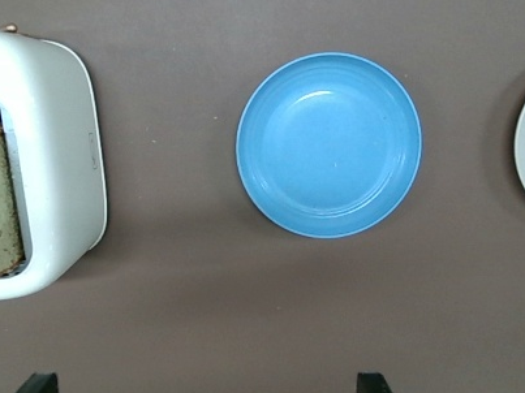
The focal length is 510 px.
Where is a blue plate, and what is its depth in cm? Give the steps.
Location: (328, 132)
Opposite edges: (236, 145), (421, 145)
Span in the image = 421 - 236 = 185 px
Physical span ≈ 19.9 cm
Distance = focal length * physical span / span in the image = 510 * 19.9 / 185 = 54.9 cm
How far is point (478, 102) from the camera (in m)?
0.554
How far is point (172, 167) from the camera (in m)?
0.566
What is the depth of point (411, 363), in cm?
61.4
